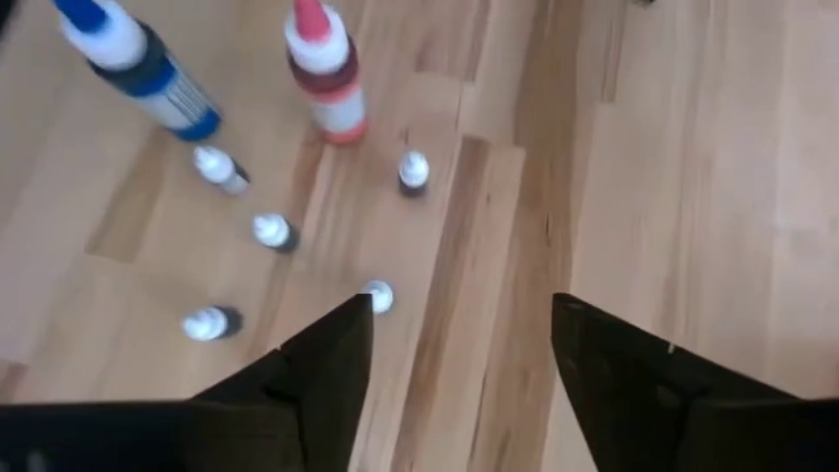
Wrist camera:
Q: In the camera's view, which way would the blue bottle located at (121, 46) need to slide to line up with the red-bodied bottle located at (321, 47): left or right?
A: right
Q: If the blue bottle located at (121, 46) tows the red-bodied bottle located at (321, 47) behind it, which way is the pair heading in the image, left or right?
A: left
